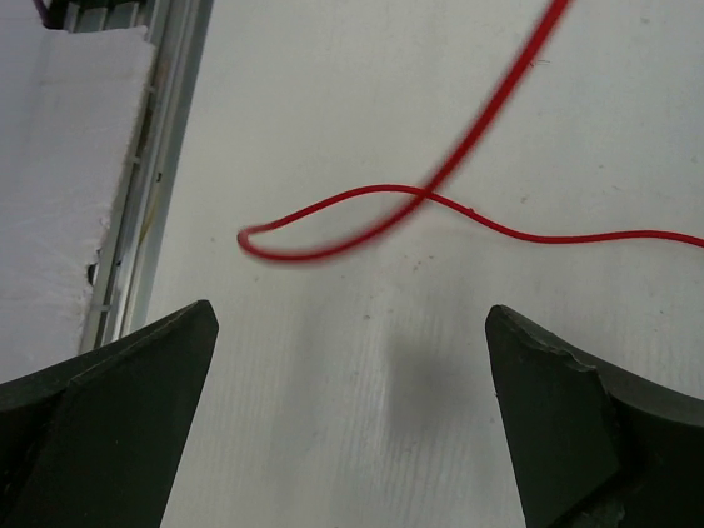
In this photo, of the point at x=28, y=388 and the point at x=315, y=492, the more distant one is the point at x=315, y=492.
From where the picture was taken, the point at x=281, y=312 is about 9.9 inches away.
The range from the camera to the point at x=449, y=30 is 9.6 inches.
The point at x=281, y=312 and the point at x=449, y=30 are 6.5 inches apart.
